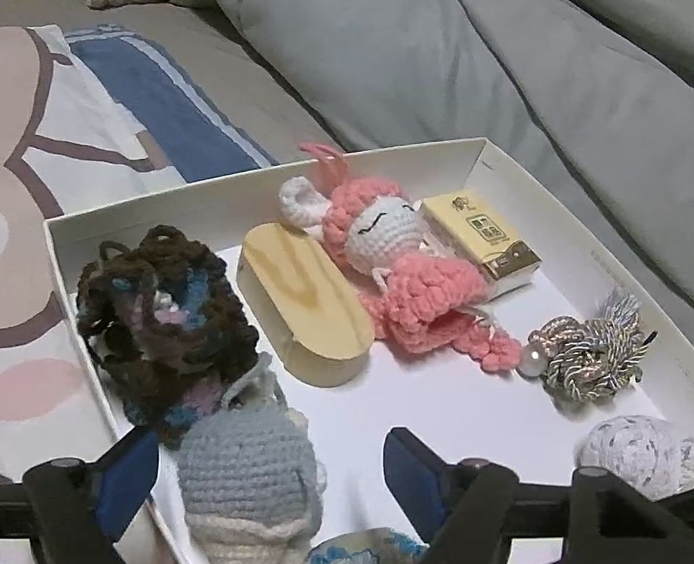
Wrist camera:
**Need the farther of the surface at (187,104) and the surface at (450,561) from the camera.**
the surface at (187,104)

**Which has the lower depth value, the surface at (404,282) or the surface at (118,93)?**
the surface at (404,282)

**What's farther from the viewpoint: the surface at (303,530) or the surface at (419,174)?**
the surface at (419,174)

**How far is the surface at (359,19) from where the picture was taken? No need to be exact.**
44cm

